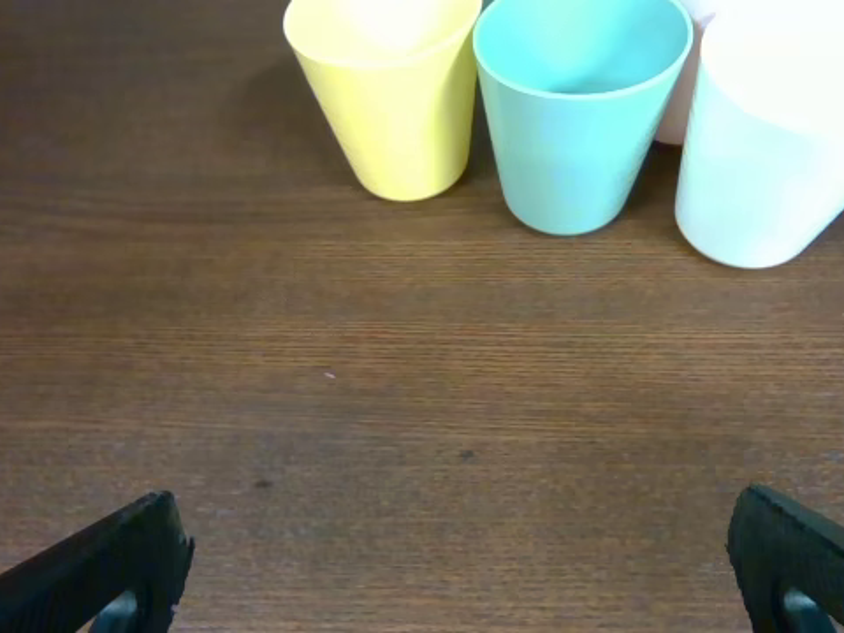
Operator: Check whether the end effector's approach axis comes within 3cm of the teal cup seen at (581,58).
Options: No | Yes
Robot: No
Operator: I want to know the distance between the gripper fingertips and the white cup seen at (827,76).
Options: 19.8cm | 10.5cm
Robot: 19.8cm
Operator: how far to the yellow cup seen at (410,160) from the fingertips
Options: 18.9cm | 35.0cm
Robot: 18.9cm
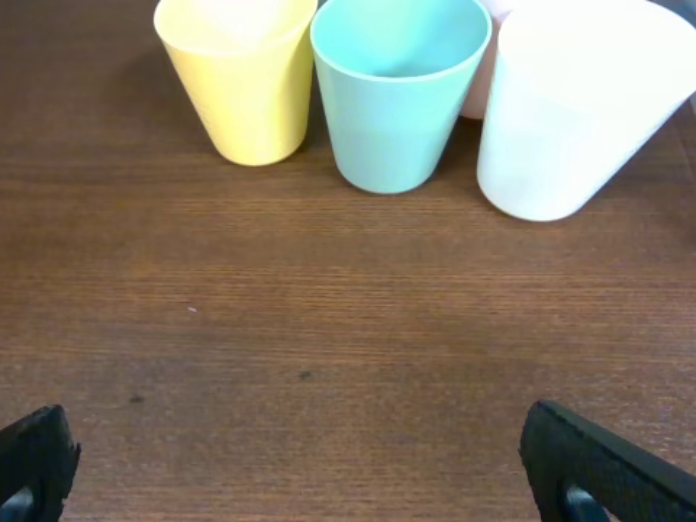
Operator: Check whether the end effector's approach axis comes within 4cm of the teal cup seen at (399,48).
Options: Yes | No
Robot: No
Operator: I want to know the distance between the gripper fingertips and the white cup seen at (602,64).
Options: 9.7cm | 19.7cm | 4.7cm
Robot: 19.7cm
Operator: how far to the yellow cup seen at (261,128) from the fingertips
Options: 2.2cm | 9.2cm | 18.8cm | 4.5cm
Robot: 18.8cm
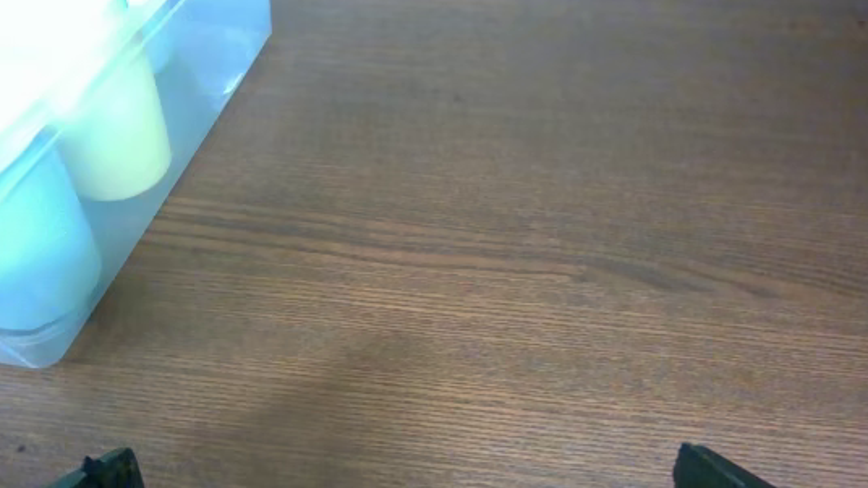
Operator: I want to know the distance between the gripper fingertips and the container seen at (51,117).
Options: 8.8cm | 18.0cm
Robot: 18.0cm
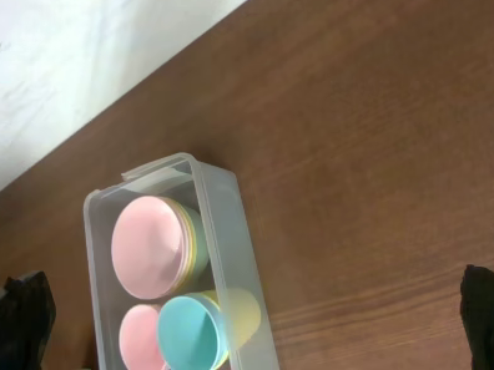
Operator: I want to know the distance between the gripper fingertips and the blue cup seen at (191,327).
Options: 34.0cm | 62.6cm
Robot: 34.0cm
